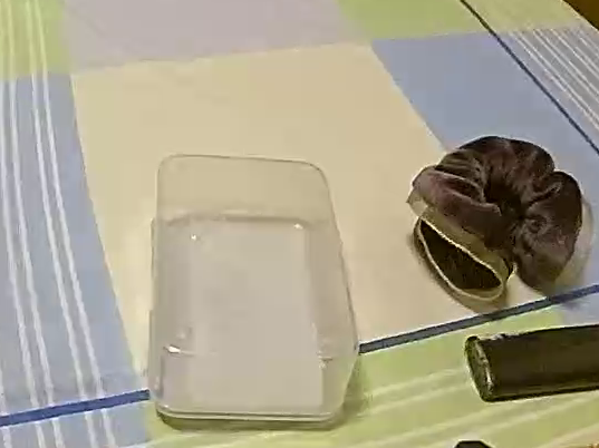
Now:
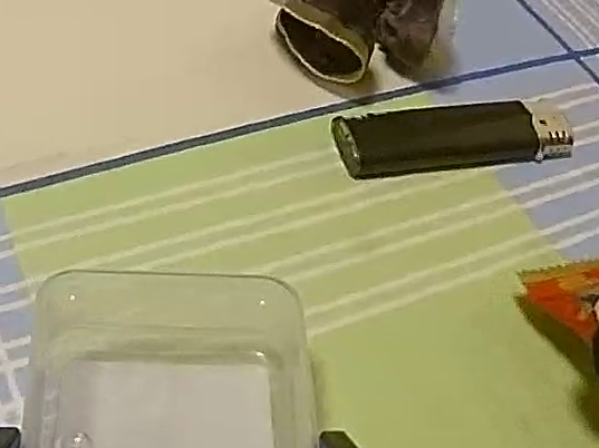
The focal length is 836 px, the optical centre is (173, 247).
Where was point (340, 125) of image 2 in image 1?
[475, 346]
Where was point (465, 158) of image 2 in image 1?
[589, 381]
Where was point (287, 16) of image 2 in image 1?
[427, 227]
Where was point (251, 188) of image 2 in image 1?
[388, 408]
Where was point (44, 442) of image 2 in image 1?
out of view
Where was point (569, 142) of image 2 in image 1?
out of view
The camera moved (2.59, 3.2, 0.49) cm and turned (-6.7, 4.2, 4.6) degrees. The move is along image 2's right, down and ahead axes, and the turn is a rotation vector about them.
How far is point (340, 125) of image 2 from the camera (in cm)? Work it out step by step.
Same point in image 1: (475, 346)
Lens distortion: too large to triangulate
Depth ≈ 25.1 cm
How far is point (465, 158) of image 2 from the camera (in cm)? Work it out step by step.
Same point in image 1: (589, 381)
Lens distortion: too large to triangulate
Depth ≈ 24.9 cm
